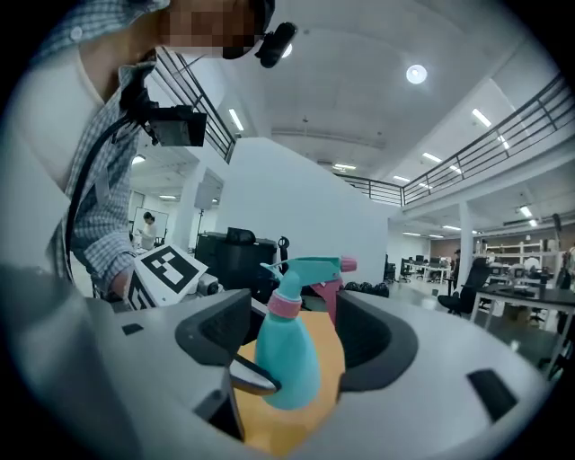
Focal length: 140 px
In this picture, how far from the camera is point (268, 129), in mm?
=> It's roughly 4092 mm from the lens.
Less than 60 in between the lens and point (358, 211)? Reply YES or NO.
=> NO
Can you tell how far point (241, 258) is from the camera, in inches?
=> Estimated at 56.0 in.
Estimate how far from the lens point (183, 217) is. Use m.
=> 2.114 m from the camera.
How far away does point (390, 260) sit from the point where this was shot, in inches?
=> The depth is 162.6 in.
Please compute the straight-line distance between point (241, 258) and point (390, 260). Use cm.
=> Estimated: 496.6 cm.
